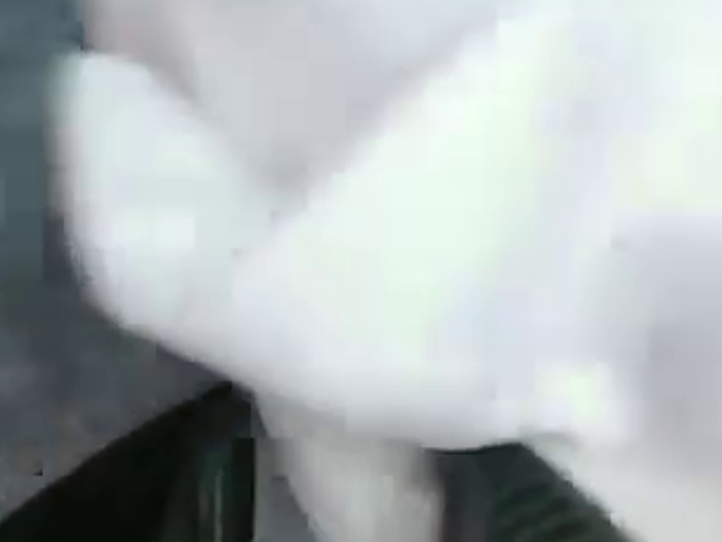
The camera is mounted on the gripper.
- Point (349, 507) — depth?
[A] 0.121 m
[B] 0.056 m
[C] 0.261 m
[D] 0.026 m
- A
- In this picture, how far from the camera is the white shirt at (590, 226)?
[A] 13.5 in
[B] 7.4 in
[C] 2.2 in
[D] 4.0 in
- D
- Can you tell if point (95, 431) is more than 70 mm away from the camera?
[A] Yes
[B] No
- A
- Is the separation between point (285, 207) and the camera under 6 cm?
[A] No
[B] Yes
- A
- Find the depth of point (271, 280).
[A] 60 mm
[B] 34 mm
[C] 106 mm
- C
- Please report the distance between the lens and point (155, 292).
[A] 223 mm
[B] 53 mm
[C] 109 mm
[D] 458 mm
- C
